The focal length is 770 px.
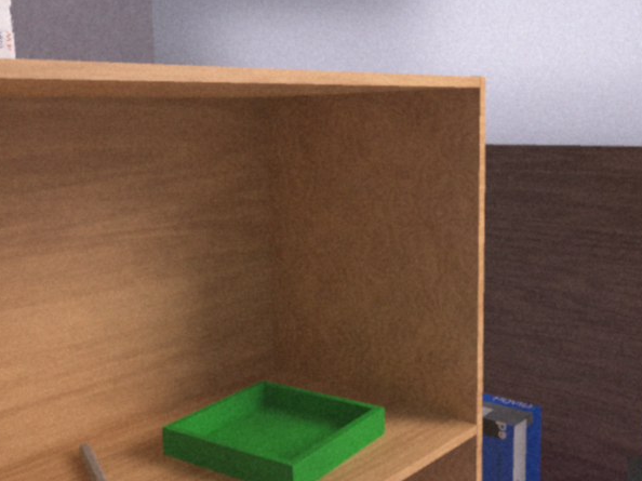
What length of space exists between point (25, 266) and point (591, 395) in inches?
30.41

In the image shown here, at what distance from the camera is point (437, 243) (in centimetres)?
57.3

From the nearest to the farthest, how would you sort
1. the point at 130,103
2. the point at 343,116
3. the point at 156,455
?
the point at 156,455 → the point at 130,103 → the point at 343,116

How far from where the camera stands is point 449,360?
580 mm

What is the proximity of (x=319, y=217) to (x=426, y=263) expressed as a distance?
11.1cm

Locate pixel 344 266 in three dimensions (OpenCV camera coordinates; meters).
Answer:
(0.019, 0.021, 0.637)

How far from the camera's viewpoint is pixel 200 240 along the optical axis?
2.075 ft

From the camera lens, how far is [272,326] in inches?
27.75

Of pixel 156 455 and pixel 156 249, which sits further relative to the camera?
pixel 156 249

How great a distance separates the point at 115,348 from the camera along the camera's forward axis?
580 mm

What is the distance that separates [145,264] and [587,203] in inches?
24.55

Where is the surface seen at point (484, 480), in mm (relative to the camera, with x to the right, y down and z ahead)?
(153, 224, 719)

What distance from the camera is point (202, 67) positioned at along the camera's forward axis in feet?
1.147

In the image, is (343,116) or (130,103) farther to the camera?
(343,116)

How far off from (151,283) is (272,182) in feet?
0.482

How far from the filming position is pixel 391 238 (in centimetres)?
60.0

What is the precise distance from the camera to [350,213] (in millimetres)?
624

